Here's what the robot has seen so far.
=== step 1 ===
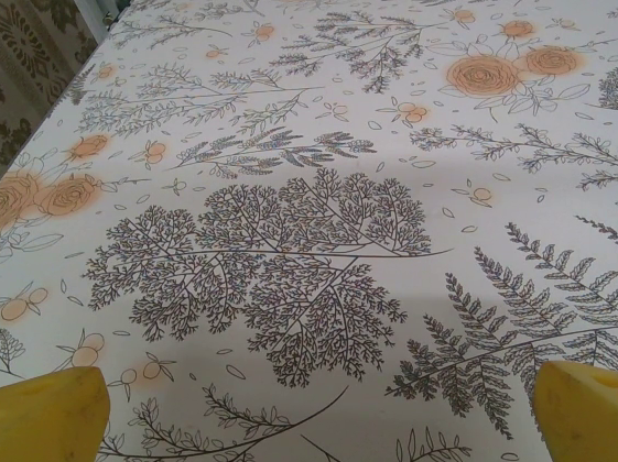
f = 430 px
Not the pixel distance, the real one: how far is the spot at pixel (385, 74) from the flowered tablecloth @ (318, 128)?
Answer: 2.4 in or so.
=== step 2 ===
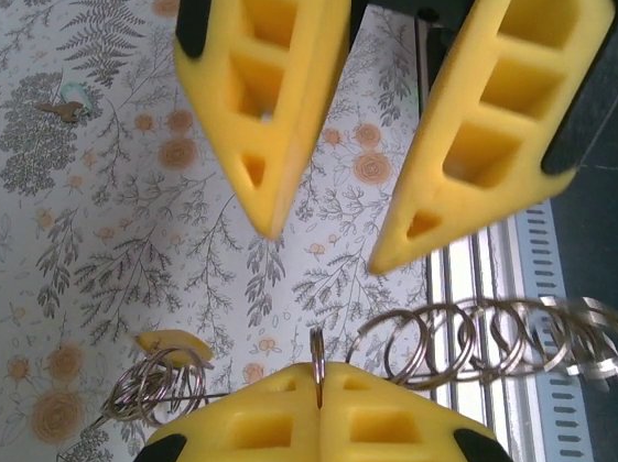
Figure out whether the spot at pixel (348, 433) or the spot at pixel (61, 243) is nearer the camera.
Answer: It looks like the spot at pixel (348, 433) is nearer.
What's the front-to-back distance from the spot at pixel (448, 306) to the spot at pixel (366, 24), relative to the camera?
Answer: Around 5.2 in deeper.
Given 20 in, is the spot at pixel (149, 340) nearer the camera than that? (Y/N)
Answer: Y
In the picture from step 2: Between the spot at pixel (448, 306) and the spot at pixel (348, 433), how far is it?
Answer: Around 13.8 in.
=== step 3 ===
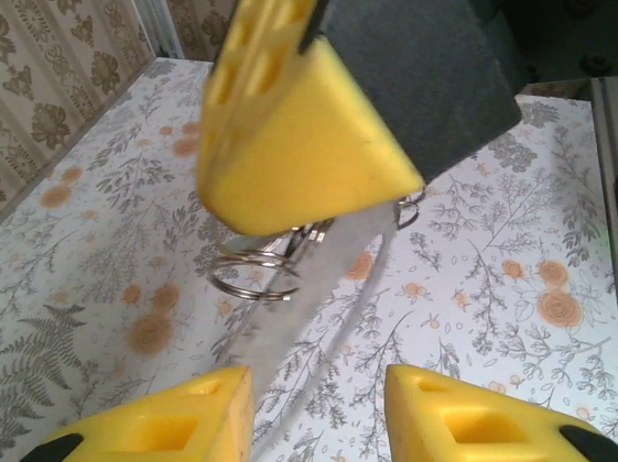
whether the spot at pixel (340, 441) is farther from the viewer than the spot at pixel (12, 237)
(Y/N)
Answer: N
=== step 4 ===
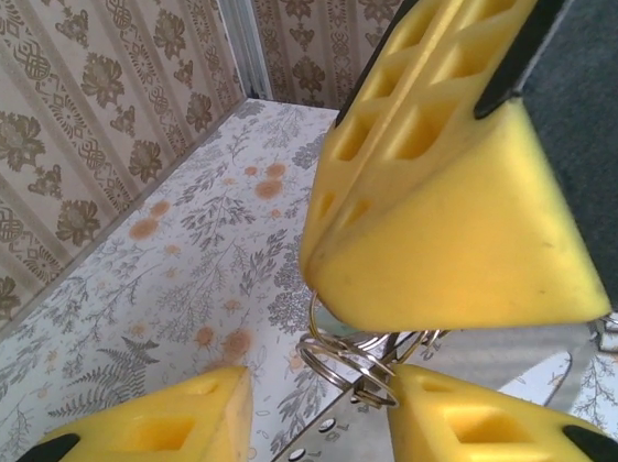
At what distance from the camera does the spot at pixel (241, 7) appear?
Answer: Looks like 29.0 in.
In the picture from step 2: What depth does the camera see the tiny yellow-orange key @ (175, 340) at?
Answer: Depth: 14.7 in.
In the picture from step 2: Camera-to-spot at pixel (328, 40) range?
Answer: The spot at pixel (328, 40) sits about 3.4 in away.
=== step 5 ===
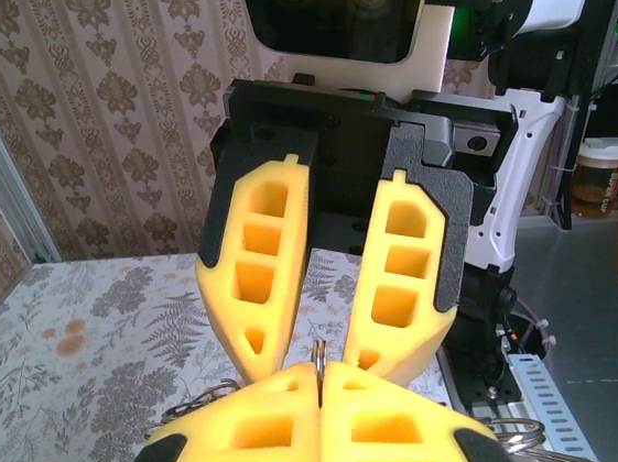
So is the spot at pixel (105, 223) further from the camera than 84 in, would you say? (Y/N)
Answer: N
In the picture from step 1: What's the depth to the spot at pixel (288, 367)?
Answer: Looks like 6.2 in.
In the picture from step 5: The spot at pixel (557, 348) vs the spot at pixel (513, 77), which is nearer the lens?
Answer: It looks like the spot at pixel (513, 77) is nearer.
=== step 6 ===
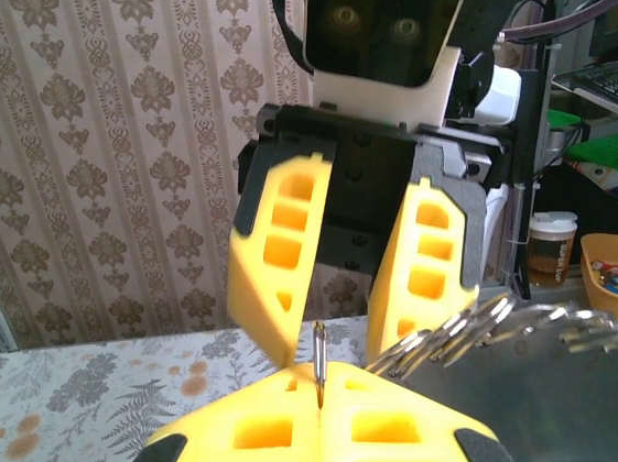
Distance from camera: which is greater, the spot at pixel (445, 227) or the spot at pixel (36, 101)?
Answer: The farther one is the spot at pixel (36, 101).
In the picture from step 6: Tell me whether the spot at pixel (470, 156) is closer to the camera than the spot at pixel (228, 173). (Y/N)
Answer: Y
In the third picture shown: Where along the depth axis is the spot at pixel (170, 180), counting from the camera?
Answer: I'd say 22.3 in.
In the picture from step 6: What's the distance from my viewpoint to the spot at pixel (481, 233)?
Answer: 5.3 in, roughly.
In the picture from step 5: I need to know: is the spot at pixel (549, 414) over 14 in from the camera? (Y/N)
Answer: Y
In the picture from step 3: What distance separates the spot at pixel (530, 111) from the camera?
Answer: Looks like 23.3 in.
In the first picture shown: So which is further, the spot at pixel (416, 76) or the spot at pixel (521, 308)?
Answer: The spot at pixel (416, 76), I'd say.
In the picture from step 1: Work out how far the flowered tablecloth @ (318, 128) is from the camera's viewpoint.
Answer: It's roughly 9.4 in from the lens.
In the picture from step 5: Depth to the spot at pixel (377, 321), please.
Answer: Its depth is about 4.6 in.
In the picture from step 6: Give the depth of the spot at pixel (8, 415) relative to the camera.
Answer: That's 25.5 in.
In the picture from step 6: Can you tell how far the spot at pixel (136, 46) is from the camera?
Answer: 25.4 in, roughly.
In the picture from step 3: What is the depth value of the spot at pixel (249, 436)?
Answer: About 3.6 in from the camera.
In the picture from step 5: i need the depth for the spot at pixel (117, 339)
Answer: Maybe 25.6 in.
